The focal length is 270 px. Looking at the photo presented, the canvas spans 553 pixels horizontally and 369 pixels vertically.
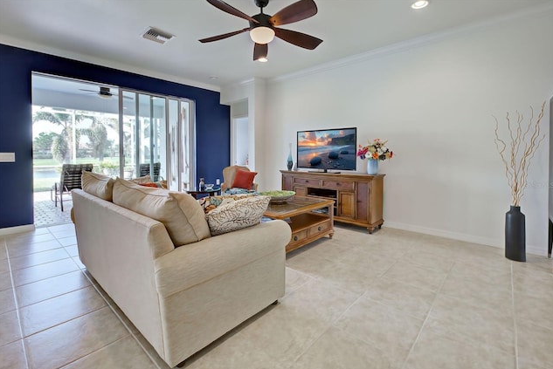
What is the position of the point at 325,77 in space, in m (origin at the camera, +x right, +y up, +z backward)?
(0.89, 1.95, -4.90)

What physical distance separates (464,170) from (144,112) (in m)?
5.48

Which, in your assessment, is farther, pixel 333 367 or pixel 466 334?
pixel 466 334

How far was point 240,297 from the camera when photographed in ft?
5.58

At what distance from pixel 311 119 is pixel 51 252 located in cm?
435

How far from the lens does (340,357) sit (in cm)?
149

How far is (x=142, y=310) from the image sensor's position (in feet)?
5.04

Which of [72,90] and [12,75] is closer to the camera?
[12,75]

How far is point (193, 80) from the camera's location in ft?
19.3

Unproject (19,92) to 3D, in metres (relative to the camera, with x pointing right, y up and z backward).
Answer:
(-3.73, 1.33, -3.91)

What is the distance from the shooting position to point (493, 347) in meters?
1.57

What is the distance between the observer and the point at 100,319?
1837mm

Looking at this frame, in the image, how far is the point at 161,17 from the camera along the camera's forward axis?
318cm

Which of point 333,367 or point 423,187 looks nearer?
point 333,367

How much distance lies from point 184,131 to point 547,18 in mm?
5869

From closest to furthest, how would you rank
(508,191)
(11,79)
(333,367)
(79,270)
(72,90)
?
(333,367) → (79,270) → (508,191) → (11,79) → (72,90)

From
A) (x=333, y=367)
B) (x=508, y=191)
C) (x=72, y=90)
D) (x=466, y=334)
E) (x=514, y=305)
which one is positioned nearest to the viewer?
(x=333, y=367)

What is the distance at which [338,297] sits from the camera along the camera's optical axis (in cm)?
211

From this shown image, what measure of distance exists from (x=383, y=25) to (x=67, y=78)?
482cm

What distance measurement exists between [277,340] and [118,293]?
113cm

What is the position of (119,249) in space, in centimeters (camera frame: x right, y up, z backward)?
(-100, -42, -172)

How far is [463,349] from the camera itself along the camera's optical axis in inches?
61.0

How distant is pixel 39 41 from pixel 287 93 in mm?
4008
